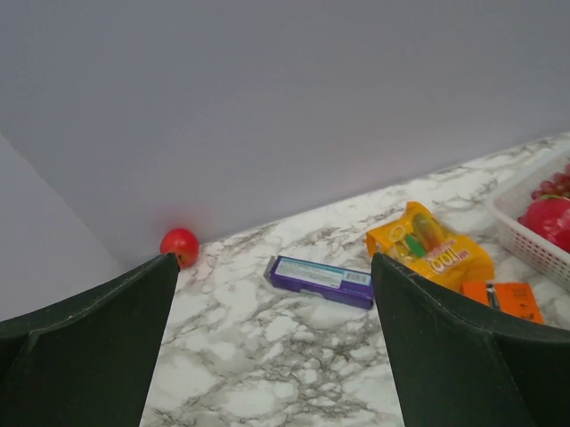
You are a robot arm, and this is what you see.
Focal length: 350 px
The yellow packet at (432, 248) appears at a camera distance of five hundred seventy-three millimetres.
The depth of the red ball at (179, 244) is six hundred ninety-nine millimetres.
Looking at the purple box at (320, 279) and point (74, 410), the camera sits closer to point (74, 410).
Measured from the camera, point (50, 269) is five hundred thirty-two millimetres away.
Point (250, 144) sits six hundred thirty-five millimetres from the camera.
